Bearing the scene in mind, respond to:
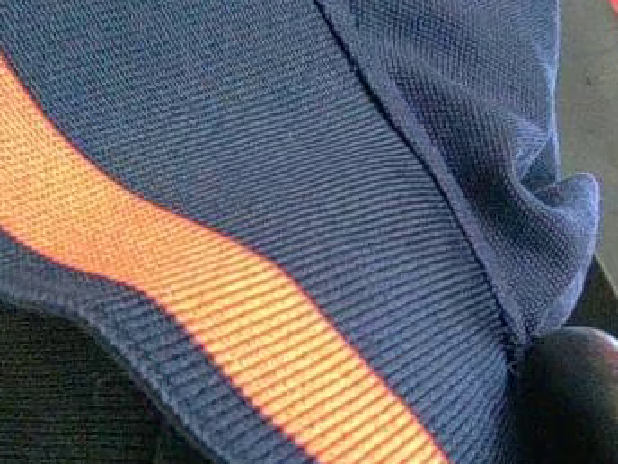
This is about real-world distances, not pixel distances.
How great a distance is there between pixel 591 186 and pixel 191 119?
2.82 inches

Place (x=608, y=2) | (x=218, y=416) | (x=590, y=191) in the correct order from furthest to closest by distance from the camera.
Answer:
(x=608, y=2)
(x=590, y=191)
(x=218, y=416)

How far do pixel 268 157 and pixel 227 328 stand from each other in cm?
2.9

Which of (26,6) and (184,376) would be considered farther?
(26,6)

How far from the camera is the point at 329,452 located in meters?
0.059

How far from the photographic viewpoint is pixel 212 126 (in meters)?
0.086

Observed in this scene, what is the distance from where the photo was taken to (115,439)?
0.086 meters

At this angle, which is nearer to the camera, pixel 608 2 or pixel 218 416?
pixel 218 416

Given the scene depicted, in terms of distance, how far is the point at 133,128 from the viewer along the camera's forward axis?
0.082 meters

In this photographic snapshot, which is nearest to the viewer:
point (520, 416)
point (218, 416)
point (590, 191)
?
point (218, 416)

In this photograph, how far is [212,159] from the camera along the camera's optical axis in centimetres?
8.3

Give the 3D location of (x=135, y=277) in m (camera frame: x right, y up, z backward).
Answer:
(-0.015, -0.004, -0.064)

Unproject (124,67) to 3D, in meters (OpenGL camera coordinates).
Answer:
(-0.020, 0.018, -0.085)

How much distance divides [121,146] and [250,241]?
18 millimetres

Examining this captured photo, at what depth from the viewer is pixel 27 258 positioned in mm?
64

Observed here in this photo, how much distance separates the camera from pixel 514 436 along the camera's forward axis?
0.260 ft

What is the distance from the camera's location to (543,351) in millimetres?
87

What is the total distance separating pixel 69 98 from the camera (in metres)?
0.080

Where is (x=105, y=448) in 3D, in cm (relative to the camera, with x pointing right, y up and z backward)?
(-2.4, -2.5, -8.6)

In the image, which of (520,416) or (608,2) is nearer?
(520,416)

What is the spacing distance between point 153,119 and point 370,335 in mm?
34

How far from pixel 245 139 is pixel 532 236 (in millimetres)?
44

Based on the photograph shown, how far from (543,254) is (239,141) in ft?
0.153
